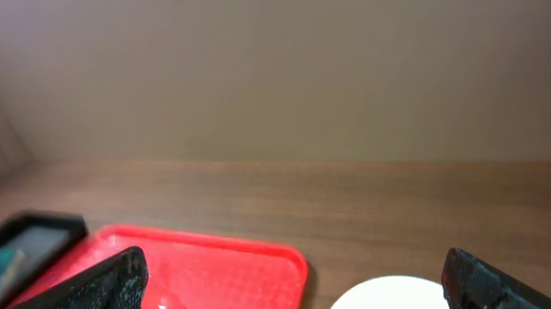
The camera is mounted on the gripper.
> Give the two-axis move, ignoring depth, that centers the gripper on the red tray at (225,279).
0.101 meters to the left / 0.278 meters down
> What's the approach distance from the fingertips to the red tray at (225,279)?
Roughly 0.248 meters
